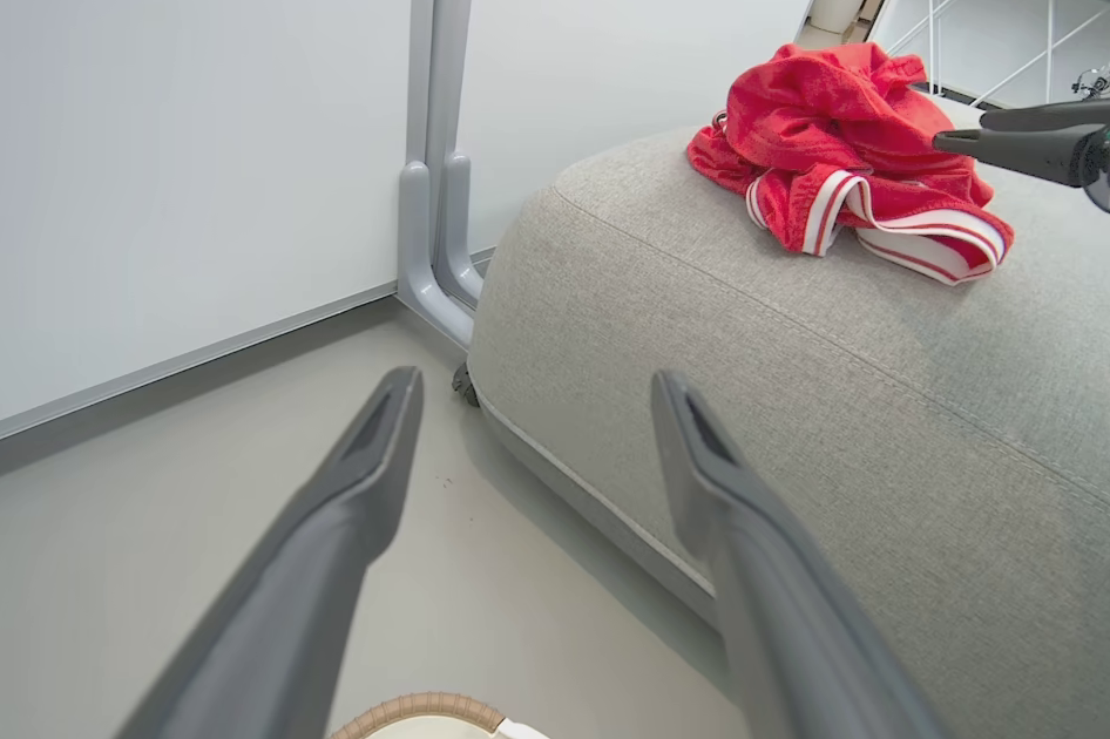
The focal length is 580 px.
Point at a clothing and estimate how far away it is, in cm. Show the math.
Location: (824, 117)
Endpoints: (752, 67), (988, 273)
Apparent span = sqrt((988 - 752)^2 + (273 - 67)^2) = 313 px
Real span: about 20.3 cm
Depth = focal length * real span / apparent span = 580 * 20.3 / 313 = 37.6 cm
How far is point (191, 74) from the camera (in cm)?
45.9
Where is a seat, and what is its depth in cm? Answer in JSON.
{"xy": [824, 422], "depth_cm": 34.7}
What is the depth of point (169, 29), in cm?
43.1
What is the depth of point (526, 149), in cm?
80.7
